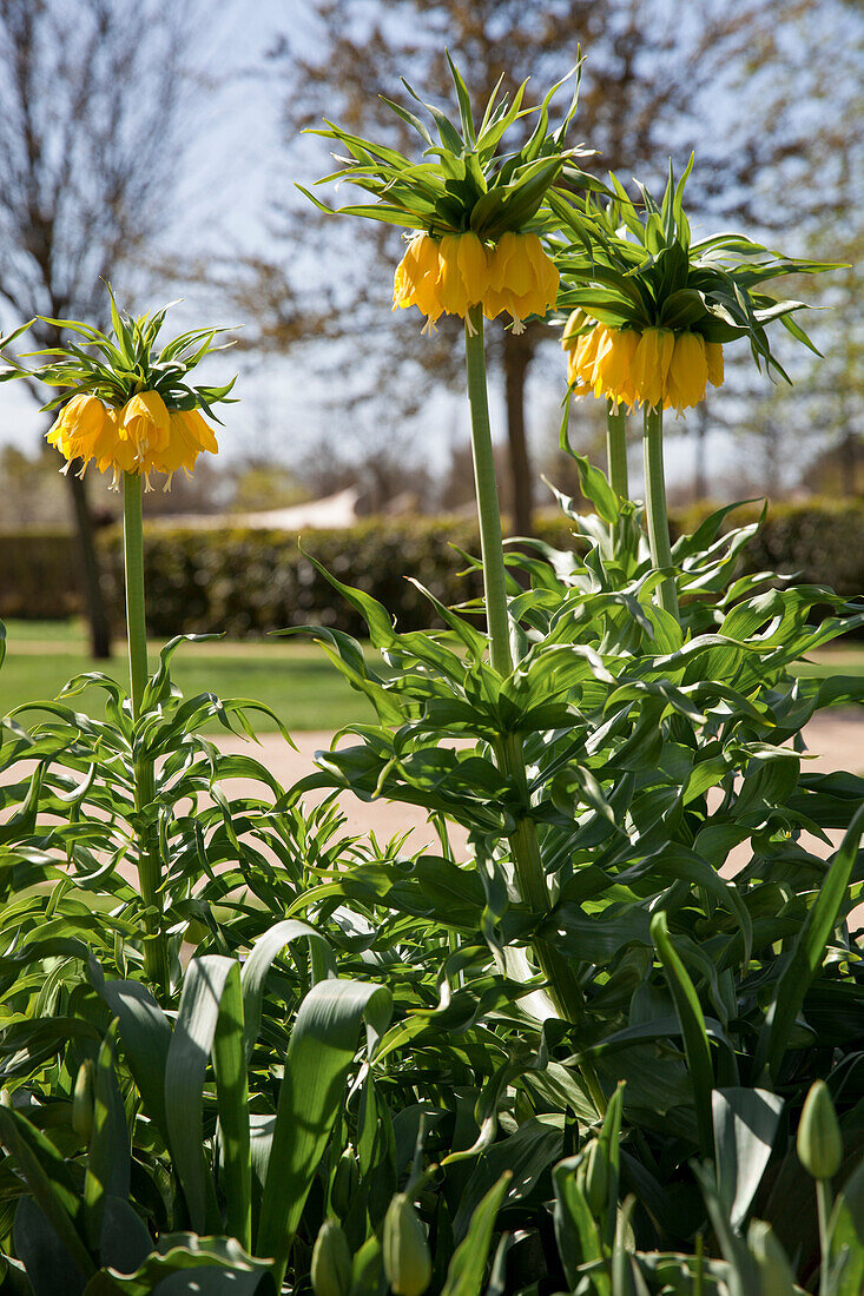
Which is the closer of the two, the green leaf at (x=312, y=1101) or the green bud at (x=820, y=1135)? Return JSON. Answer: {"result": "green bud"}
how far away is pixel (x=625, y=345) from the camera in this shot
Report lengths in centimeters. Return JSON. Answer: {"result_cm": 120.0}
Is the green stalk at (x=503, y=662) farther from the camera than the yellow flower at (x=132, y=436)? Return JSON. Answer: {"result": false}
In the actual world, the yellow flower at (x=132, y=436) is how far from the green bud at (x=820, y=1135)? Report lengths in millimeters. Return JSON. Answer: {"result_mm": 792}
